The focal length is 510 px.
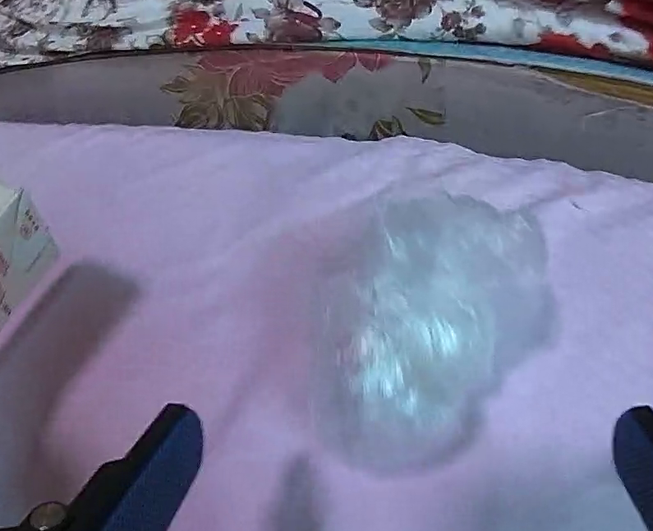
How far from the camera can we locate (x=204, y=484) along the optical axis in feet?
0.51

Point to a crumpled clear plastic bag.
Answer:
(434,323)

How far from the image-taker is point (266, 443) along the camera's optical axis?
0.534 feet

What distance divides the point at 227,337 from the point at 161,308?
0.122ft

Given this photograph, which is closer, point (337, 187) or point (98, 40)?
point (337, 187)

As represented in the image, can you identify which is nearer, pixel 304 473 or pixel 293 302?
pixel 304 473

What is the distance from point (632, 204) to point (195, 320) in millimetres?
211

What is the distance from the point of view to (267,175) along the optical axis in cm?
26.8

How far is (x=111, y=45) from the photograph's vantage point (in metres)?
0.36

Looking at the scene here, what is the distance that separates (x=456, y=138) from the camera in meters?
0.31

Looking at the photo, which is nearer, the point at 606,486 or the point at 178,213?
the point at 606,486

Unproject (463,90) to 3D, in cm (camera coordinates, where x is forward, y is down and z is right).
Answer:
(28.9, -10.8, 8.2)

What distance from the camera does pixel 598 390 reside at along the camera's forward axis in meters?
0.15

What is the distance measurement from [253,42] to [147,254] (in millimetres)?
171

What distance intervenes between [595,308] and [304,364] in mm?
115

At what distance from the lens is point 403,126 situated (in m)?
0.32

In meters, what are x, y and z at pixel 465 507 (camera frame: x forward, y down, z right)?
(0.136, 0.074, 0.040)

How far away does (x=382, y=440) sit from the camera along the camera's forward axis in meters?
0.16
